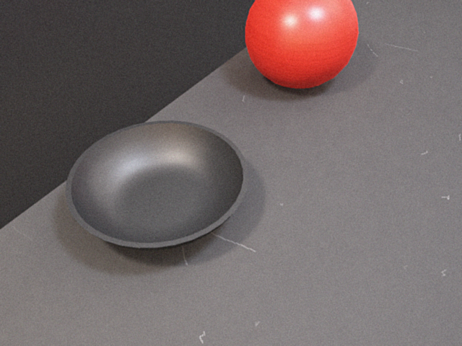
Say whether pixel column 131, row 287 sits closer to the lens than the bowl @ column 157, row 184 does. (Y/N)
Y
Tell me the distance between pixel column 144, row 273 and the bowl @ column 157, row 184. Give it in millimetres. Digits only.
62
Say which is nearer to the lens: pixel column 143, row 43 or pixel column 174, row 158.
pixel column 174, row 158
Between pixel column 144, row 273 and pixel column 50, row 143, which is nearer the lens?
pixel column 144, row 273
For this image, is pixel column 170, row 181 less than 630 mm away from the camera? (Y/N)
Y
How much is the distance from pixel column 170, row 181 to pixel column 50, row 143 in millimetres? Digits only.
227
